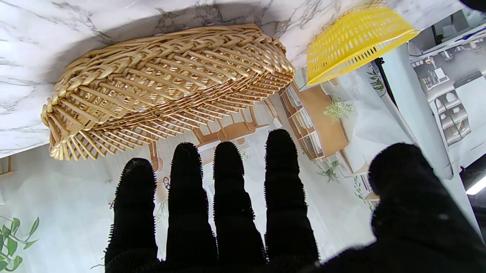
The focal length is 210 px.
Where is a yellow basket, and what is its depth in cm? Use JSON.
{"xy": [353, 41], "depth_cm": 31.5}
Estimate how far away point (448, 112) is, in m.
1.879
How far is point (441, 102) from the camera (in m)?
1.888
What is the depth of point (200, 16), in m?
0.203
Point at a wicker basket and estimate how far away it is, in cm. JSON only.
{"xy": [163, 83], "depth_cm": 17.3}
